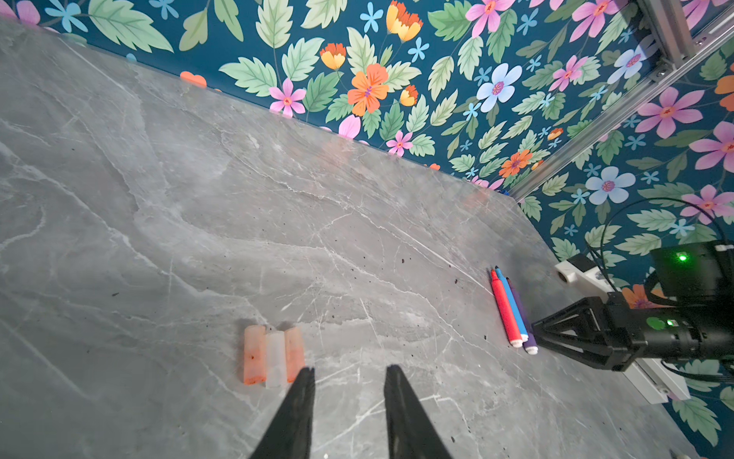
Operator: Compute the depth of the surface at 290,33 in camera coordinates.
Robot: 35.8 cm
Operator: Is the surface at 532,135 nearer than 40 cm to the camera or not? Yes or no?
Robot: no
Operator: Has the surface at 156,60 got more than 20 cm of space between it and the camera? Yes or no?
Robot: yes
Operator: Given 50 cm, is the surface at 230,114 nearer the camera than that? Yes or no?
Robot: yes
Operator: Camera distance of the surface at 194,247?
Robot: 21.4 cm
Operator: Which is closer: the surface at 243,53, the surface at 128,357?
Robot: the surface at 128,357
